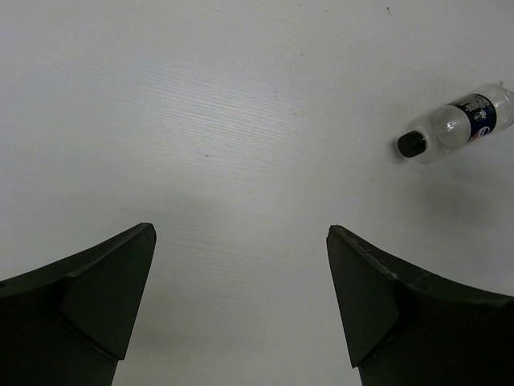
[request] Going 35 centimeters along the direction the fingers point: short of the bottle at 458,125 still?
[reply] no
